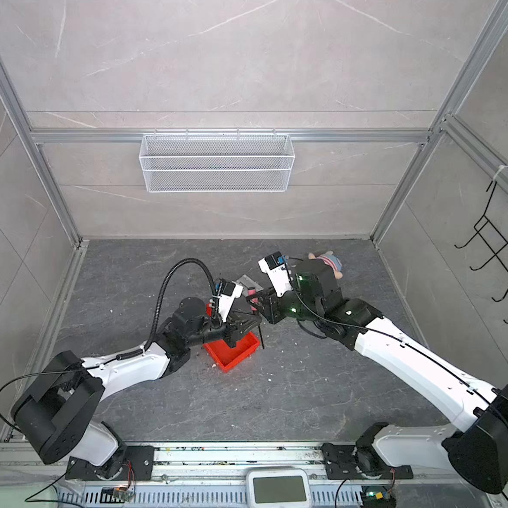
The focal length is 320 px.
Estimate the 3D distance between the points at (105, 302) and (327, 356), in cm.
71.3
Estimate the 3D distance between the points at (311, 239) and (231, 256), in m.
0.34
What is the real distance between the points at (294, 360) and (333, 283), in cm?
41.7
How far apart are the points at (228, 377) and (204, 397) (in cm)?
8.7
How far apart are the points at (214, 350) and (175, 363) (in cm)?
25.6
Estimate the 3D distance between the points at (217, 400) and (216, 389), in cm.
3.0
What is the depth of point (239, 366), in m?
0.91
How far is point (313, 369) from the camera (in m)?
0.90
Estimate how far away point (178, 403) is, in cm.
84.4
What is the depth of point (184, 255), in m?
1.18
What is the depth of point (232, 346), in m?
0.70
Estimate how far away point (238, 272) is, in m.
1.13
